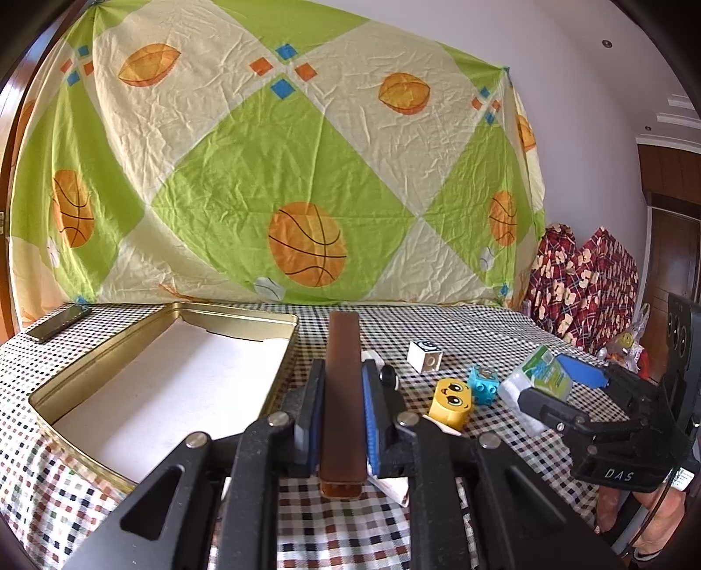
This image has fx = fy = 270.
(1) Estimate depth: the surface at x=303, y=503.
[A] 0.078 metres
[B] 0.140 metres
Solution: [B]
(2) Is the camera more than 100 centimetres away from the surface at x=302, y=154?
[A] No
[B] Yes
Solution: [A]
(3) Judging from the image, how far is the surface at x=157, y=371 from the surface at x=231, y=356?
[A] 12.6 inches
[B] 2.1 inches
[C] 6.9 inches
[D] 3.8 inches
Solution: [D]
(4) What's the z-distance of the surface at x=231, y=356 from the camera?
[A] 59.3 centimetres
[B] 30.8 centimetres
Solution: [B]
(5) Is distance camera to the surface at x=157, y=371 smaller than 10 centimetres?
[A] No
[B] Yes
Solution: [A]
